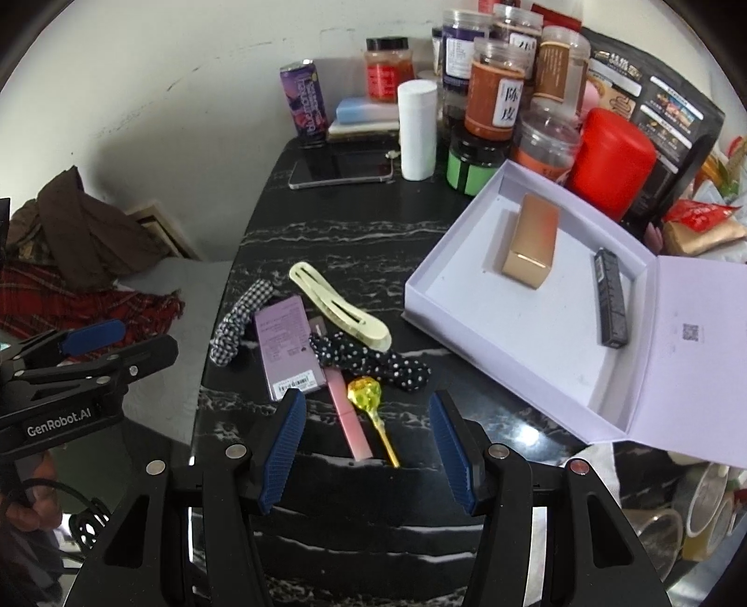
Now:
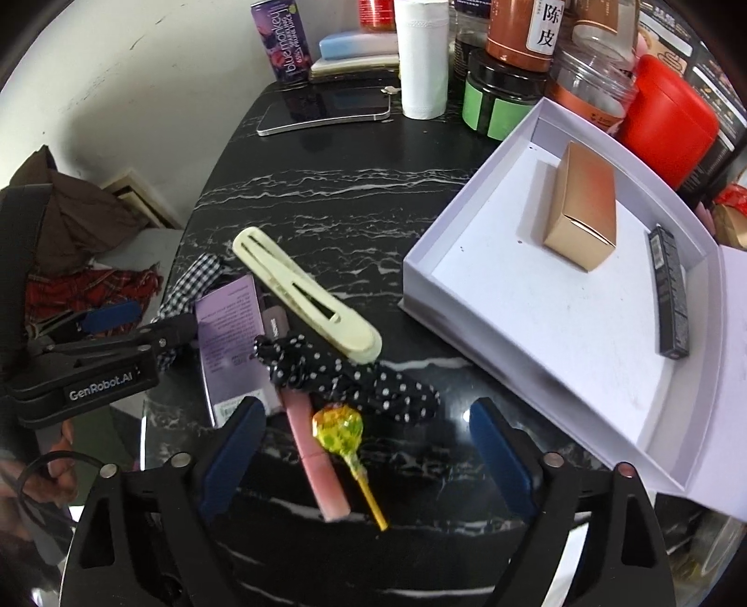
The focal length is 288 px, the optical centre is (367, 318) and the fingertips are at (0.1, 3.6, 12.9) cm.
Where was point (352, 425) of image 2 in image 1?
[374, 388]
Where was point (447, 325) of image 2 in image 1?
[435, 327]
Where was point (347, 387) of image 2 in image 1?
[371, 364]
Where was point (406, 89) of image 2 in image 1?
[405, 157]
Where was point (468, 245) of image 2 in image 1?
[447, 276]
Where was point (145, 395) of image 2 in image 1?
[202, 386]
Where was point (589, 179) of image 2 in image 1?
[538, 221]
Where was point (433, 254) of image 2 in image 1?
[424, 280]
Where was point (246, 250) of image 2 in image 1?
[299, 278]
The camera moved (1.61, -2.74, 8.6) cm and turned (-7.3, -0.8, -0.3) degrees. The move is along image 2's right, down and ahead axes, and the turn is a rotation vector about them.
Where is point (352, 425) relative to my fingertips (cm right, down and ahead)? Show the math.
Match in image 1: (374, 388)
Lens distortion: small
Corrected for the turn = (374, 388) rotated by (7.3, 0.8, 0.3) degrees = (378, 350)
Parallax in y = 350 - 425 = -75 px
Pixels from centre = 350 - 318 = 32 px
Depth = (focal length × move down - pixels from centre × move ahead) / parallax = (288 × (-2.74) - 32 × 8.6) / (-75) = (-789.12 - 275.2) / (-75) = -1064.32 / (-75) = 14.2 cm
Right of the camera ≈ -0.8 cm
Down from the camera ≈ 5.5 cm
Offset = (right, down, depth) - fingertips = (-0.8, 5.5, 14.2) - (0.1, 3.6, 12.9) = (-0.9, 1.9, 1.3) cm
Would the fingertips close on that exact spot? no
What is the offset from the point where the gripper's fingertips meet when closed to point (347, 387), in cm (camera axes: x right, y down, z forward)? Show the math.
Match in image 1: (371, 364)
Lens distortion: small
Corrected for the turn = (371, 364) rotated by (7.3, 0.8, 0.3) degrees = (375, 327)
Parallax in y = 327 - 387 = -60 px
Pixels from centre = 327 - 318 = 9 px
Depth = (focal length × move down - pixels from centre × move ahead) / parallax = (288 × (-2.74) - 9 × 8.6) / (-60) = (-789.12 - 77.4) / (-60) = -866.52 / (-60) = 14.4 cm
Right of the camera = (x - centre x) × depth / focal length = (347 - 367) × 14.4 / 288 = -1.0 cm
Down from the camera = (y - centre y) × depth / focal length = (387 - 318) × 14.4 / 288 = 3.5 cm
Offset = (right, down, depth) - fingertips = (-1.0, 3.5, 14.4) - (0.1, 3.6, 12.9) = (-1.1, -0.1, 1.5) cm
Would the fingertips close on that exact spot? maybe
